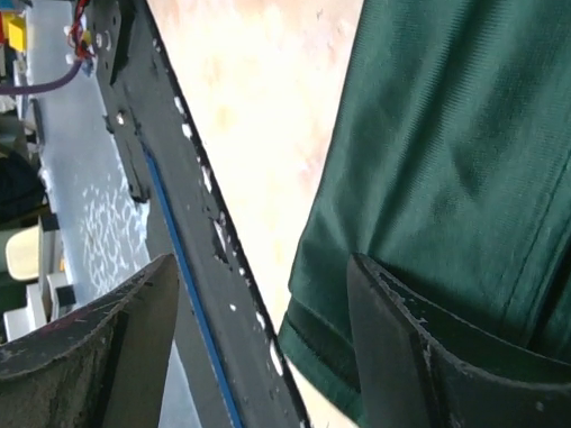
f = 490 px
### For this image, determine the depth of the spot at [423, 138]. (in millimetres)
123 millimetres.

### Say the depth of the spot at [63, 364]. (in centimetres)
7.0 centimetres.

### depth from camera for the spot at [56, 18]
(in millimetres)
522 millimetres.

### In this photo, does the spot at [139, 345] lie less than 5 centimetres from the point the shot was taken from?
No.

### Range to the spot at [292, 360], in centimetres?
19.5 centimetres.

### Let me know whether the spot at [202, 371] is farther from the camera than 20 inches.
No.

